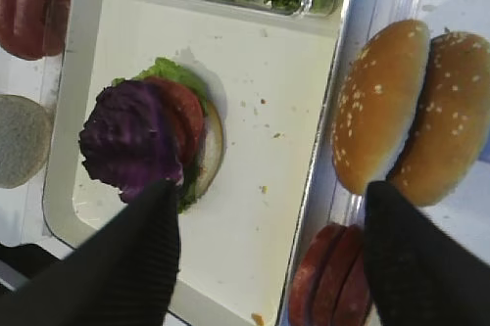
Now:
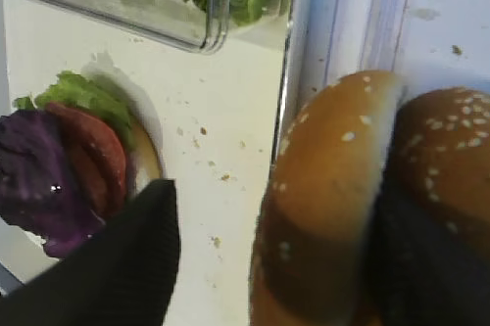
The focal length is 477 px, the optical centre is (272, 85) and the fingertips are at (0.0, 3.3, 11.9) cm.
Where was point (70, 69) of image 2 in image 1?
[163, 56]
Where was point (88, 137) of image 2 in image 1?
[177, 102]
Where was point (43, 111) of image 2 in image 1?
[144, 82]
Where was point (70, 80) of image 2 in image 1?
[165, 62]
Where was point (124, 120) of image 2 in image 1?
[202, 94]
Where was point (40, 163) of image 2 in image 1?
[142, 117]
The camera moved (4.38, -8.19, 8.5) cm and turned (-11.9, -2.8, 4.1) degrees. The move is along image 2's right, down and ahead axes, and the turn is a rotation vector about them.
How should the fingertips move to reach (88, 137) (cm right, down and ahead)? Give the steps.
In image 1: (177, 102)
Lens distortion: small
Corrected for the turn = (177, 102) rotated by (11.9, 2.8, -4.1) degrees = (198, 8)
Disparity in y = 8 - 137 = -129 px
Pixels from centre = 8 - 85 = -77 px
Depth = (focal length * move down - pixels from centre * move ahead) / disparity = (477 * (-8.19) - (-77) * 8.5) / (-129) = (-3906.63 - (-654.5)) / (-129) = -3252.13 / (-129) = 25.2 cm
Right of the camera = (x - centre x) * depth / focal length = (88 - 272) * 25.2 / 477 = -9.7 cm
Down from the camera = (y - centre y) * depth / focal length = (137 - 85) * 25.2 / 477 = 2.7 cm
From the fingertips = (right, down, depth) - fingertips = (-9.7, 2.7, 25.2) - (0.0, 3.3, 11.9) = (-9.7, -0.6, 13.3) cm
Would closing now pinch that exact spot? no
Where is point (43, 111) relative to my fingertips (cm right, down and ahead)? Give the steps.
In image 1: (144, 82)
Lens distortion: small
Corrected for the turn = (144, 82) rotated by (11.9, 2.8, -4.1) degrees = (163, -9)
Disparity in x = 163 - 43 = 120 px
Pixels from centre = 163 - 272 = -109 px
Depth = (focal length * move right - pixels from centre * move ahead) / disparity = (477 * 4.38 - (-109) * 8.5) / 120 = (2089.26 - (-926.5)) / 120 = 3015.76 / 120 = 25.1 cm
Right of the camera: about -11.9 cm
Down from the camera: about 1.4 cm
From the fingertips = (right, down, depth) - fingertips = (-11.9, 1.4, 25.1) - (0.0, 3.3, 11.9) = (-11.9, -1.9, 13.2) cm
Would closing now pinch that exact spot? no
